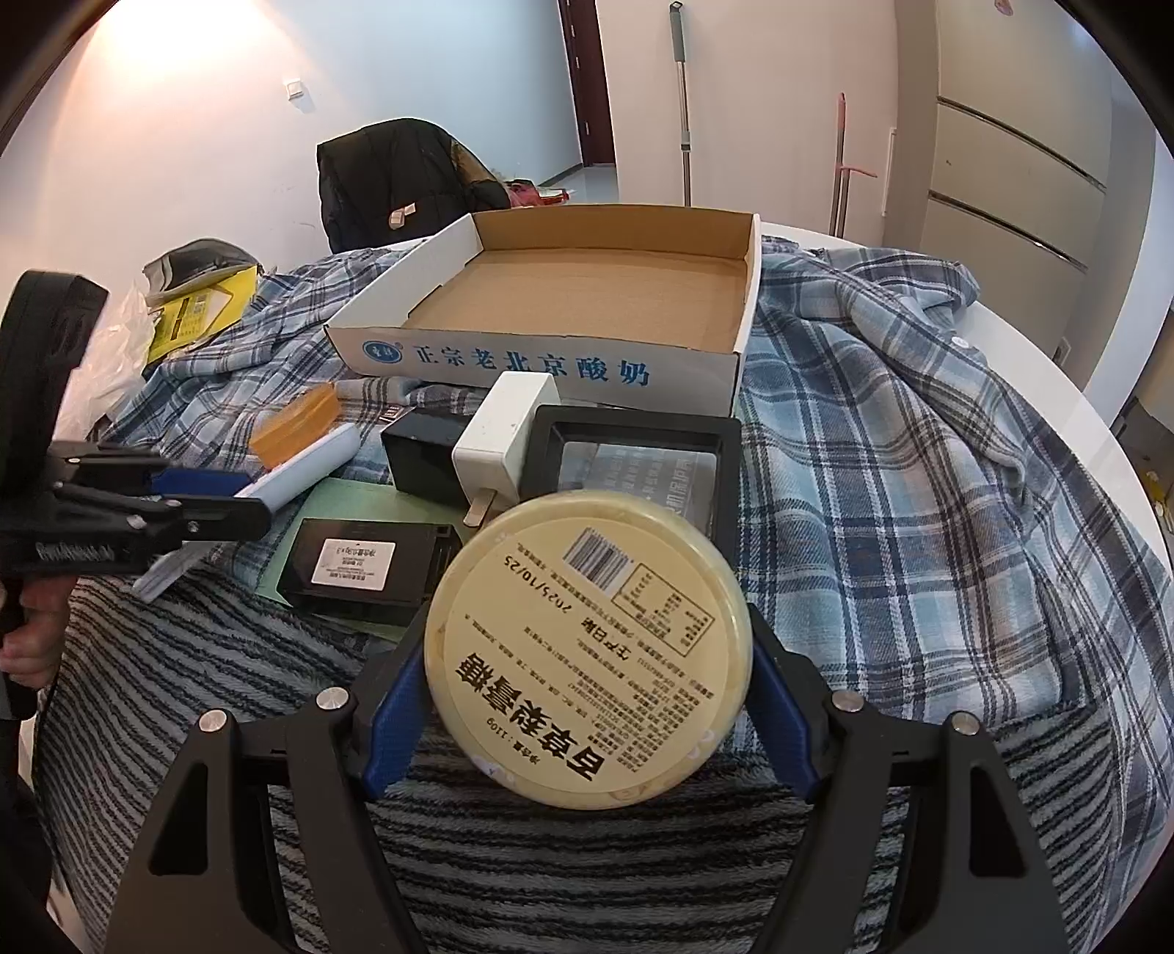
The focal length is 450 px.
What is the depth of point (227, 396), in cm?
29.3
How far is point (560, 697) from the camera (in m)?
0.079
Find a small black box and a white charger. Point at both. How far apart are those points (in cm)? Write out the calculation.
Small black box: at (373, 571), depth ~ 14.1 cm
White charger: at (491, 448), depth ~ 14.2 cm
Difference across the image ~ 5.9 cm
Depth difference = 14.2 - 14.1 = 0.1 cm
Total distance = sqrt(difference across the image**2 + depth difference**2) = sqrt(5.9**2 + 0.1**2) = 5.9 cm
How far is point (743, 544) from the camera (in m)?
0.159
